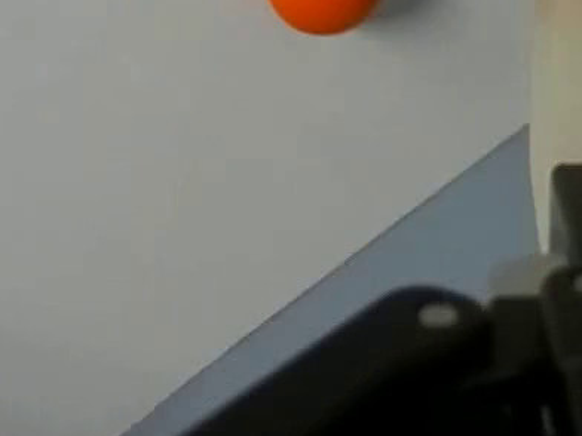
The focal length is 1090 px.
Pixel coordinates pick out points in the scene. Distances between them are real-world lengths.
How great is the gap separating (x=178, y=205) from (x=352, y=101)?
10.5 centimetres

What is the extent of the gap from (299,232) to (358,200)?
3.8cm

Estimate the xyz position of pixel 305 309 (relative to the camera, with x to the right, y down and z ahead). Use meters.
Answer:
(0.010, 0.054, 0.667)

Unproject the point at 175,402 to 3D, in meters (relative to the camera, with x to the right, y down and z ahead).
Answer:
(-0.068, 0.113, 0.706)

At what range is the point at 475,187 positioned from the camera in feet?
1.996

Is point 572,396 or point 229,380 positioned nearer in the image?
point 572,396

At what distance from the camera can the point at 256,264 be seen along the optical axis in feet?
2.075

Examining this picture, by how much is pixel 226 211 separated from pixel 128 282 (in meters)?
0.068

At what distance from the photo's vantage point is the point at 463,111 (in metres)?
0.586

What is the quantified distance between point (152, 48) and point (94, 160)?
7.1 centimetres

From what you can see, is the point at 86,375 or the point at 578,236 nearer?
the point at 578,236

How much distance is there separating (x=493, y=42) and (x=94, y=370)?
0.299 m

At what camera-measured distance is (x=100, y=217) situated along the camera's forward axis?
1.862 ft

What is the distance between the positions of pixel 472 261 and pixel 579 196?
1.468 feet

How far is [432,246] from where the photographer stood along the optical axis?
2.026 feet

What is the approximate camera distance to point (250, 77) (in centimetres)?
52.3

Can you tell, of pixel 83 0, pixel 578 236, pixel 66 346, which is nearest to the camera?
pixel 578 236

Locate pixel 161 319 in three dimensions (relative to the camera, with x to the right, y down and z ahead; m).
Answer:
(-0.072, 0.057, 0.646)

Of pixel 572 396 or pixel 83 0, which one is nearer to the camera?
pixel 572 396

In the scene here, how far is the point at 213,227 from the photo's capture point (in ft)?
1.966

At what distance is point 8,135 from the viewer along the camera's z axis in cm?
51.0

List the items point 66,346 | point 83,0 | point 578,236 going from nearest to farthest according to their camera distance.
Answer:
point 578,236, point 83,0, point 66,346

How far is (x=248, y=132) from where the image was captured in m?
0.553
